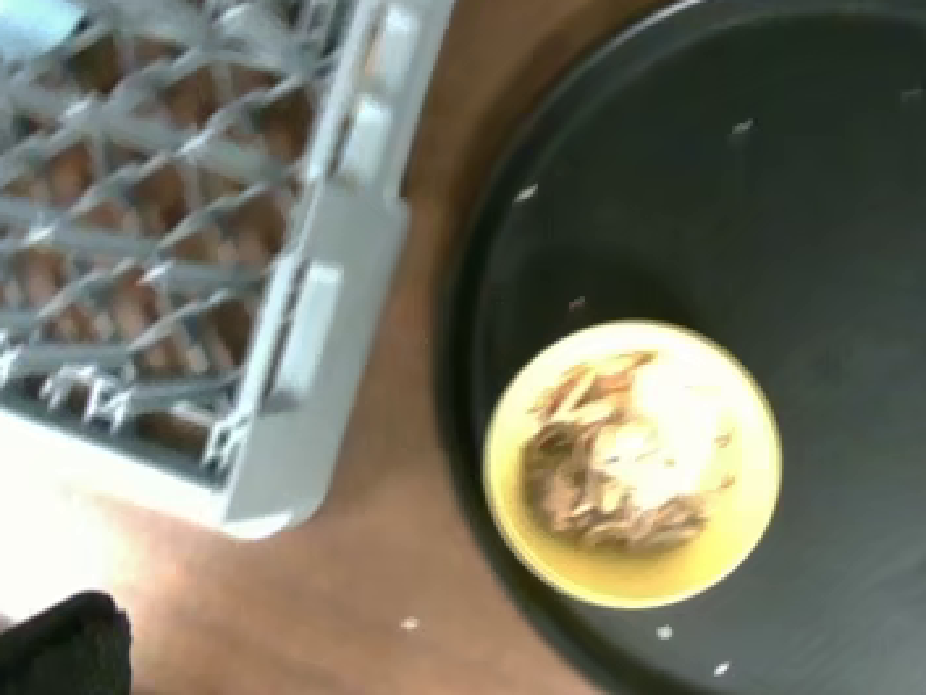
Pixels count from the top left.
The yellow bowl at (623, 580) lies ahead of the gripper tips, along the gripper axis, by 23cm.
From the fingertips, the distance to the black tray at (861, 171) comes to 35cm.
Measured against the claw, the yellow bowl at (623, 580) lies right.
